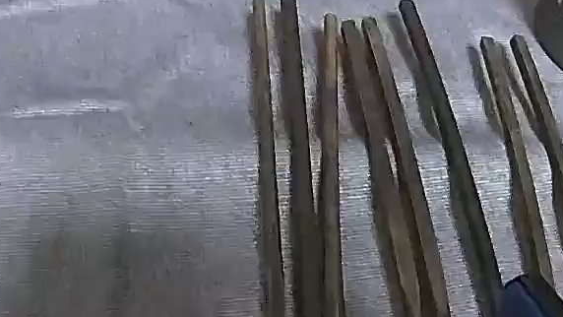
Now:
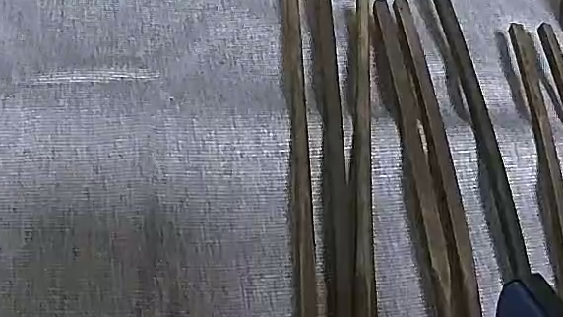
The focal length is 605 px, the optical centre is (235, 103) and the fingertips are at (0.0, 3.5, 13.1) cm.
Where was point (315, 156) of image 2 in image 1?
[283, 180]
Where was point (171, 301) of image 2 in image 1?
out of view
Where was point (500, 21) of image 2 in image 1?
[472, 35]
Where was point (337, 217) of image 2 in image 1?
[305, 239]
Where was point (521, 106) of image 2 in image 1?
[493, 120]
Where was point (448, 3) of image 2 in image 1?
[417, 19]
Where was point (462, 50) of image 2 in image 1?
[431, 67]
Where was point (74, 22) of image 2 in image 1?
[47, 54]
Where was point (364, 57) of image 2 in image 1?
[333, 78]
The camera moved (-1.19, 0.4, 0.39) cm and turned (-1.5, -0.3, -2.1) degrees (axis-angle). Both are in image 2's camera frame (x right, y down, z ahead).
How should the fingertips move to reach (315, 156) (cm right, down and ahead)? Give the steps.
Match in image 1: (283, 180)
Lens distortion: small
Without the rotation = (283, 180) rotated by (1.5, 0.3, 2.1) degrees = (283, 166)
Disparity in x = 283 - 315 = -32 px
Pixels from centre = 283 - 235 = 48 px
Depth = (focal length * move right - pixels from centre * move ahead) / disparity = (605 * (-1.19) - 48 * 0.39) / (-32) = (-719.95 - 18.72) / (-32) = -738.67 / (-32) = 23.1 cm
Right of the camera = (x - centre x) * depth / focal length = (315 - 235) * 23.1 / 605 = 3.1 cm
Down from the camera = (y - centre y) * depth / focal length = (156 - 103) * 23.1 / 605 = 2.0 cm
From the fingertips = (right, down, depth) - fingertips = (3.1, 2.0, 23.1) - (0.0, 3.5, 13.1) = (3.1, -1.5, 10.0) cm
Between the fingers? no
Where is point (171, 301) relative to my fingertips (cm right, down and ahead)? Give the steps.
Match in image 1: out of view, so can't triangulate
Estimated depth ≈ 19.6 cm
Right of the camera ≈ -2.1 cm
Down from the camera ≈ 6.7 cm
From the fingertips = (right, down, depth) - fingertips = (-2.1, 6.7, 19.6) - (0.0, 3.5, 13.1) = (-2.1, 3.2, 6.5) cm
Between the fingers? no
